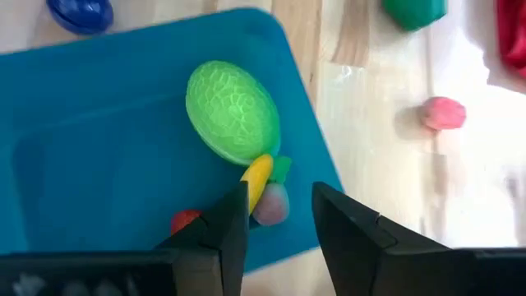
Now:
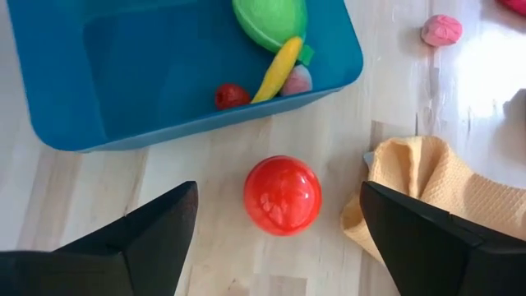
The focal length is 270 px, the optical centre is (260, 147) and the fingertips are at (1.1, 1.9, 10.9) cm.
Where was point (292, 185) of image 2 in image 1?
out of view
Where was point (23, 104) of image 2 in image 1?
out of view
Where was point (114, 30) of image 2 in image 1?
[52, 146]
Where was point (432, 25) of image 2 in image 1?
[433, 109]
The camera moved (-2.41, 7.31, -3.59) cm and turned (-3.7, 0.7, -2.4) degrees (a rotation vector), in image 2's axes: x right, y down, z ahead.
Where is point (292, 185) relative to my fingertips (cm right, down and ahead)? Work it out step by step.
In image 1: out of view, so can't triangulate
Depth ≈ 17.3 cm
Right of the camera = (x − centre x) × depth ÷ focal length = (292 − 260) × 17.3 ÷ 270 = 2.1 cm
Down from the camera = (y − centre y) × depth ÷ focal length = (185 − 147) × 17.3 ÷ 270 = 2.4 cm
Offset = (right, down, depth) − fingertips = (2.1, 2.4, 17.3) − (1.1, 1.9, 10.9) = (1.0, 0.5, 6.4) cm
Is that point where the fingertips would close? no
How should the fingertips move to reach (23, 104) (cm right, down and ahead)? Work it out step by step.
In image 1: out of view, so can't triangulate
Depth ≈ 18.9 cm
Right of the camera ≈ -16.9 cm
Down from the camera ≈ -3.0 cm
Offset = (right, down, depth) − fingertips = (-16.9, -3.0, 18.9) − (1.1, 1.9, 10.9) = (-18.0, -4.9, 8.0) cm
Is that point where the fingertips would close? no
